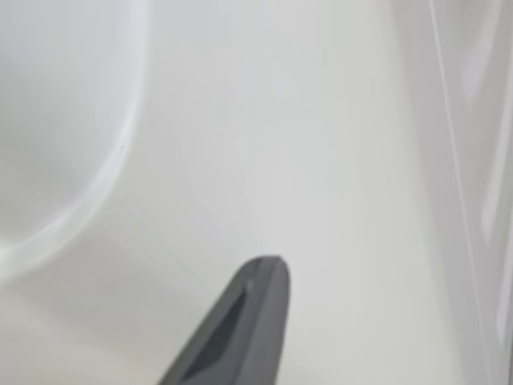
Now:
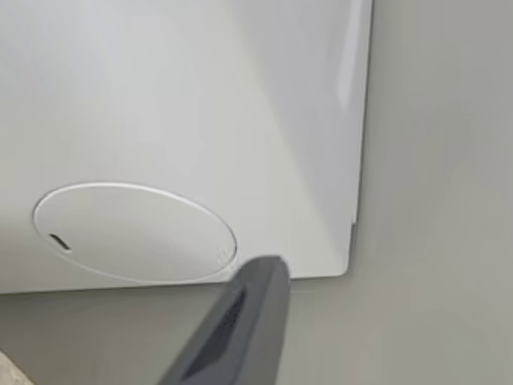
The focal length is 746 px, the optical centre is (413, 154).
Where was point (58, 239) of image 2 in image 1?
out of view
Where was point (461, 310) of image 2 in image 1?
out of view
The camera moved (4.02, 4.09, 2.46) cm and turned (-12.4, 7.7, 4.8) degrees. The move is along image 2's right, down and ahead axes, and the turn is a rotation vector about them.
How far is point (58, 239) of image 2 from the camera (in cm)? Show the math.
Same point in image 1: out of view, so can't triangulate
Depth ≈ 41.9 cm
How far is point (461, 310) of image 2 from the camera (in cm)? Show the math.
Same point in image 1: out of view, so can't triangulate
Depth ≈ 44.1 cm
